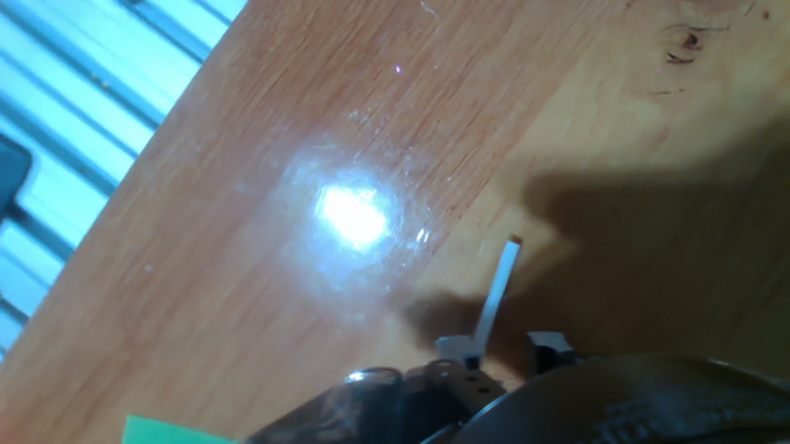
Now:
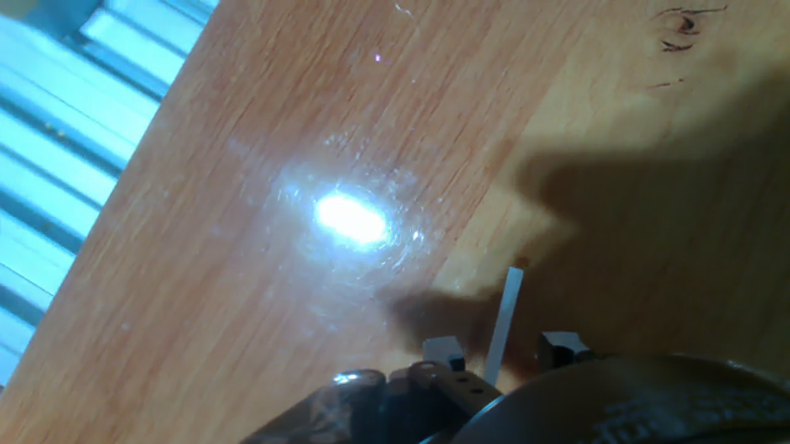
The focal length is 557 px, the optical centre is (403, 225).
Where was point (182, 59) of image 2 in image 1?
[225, 26]
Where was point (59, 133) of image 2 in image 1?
[104, 84]
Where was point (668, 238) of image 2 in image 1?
[655, 234]
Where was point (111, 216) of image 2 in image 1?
[146, 164]
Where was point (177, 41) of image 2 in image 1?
[220, 8]
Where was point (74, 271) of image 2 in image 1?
[106, 213]
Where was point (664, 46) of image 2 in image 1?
[669, 58]
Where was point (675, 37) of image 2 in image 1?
[680, 51]
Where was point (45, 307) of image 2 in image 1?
[75, 244]
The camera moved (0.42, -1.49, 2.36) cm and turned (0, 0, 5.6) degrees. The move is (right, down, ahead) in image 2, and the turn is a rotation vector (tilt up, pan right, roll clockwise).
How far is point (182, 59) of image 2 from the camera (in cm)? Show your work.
In image 1: (225, 26)
Lens distortion: small
Corrected for the turn = (225, 26) rotated by (0, 0, -5.6) degrees = (206, 44)
Shift in x = 206 - 182 = 24 px
Pixels from centre = 206 - 403 = -197 px
Depth = (focal length * move right - pixels from centre * move ahead) / shift = (557 * 0.42 - (-197) * 2.36) / 24 = (233.94 - (-464.92)) / 24 = 698.86 / 24 = 29.1 cm
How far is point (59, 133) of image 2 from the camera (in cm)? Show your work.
In image 1: (104, 84)
Lens distortion: small
Corrected for the turn = (104, 84) rotated by (0, 0, -5.6) degrees = (92, 114)
Shift in x = 92 - 59 = 33 px
Pixels from centre = 92 - 403 = -311 px
Depth = (focal length * move right - pixels from centre * move ahead) / shift = (557 * 0.42 - (-311) * 2.36) / 33 = (233.94 - (-733.96)) / 33 = 967.9 / 33 = 29.3 cm
